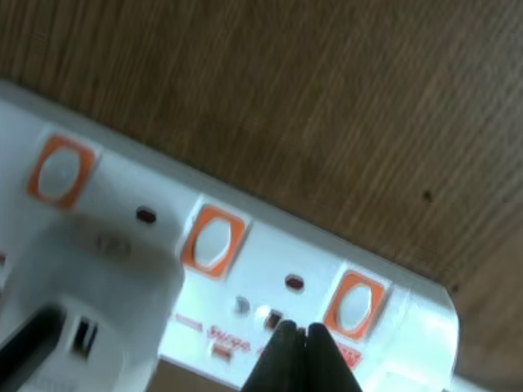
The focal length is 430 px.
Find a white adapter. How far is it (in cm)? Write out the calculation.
Location: (88, 270)
Edge pixels: (0, 300), (158, 352)
Size in the image = √((158 - 0)² + (352 - 300)²) = 166 px
Physical size ≈ 4.6 cm
Distance = focal length × physical size / size in the image = 430 × 4.6 / 166 = 11.9 cm
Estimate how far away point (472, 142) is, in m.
0.158
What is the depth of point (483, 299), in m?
0.177
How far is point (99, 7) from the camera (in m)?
0.148
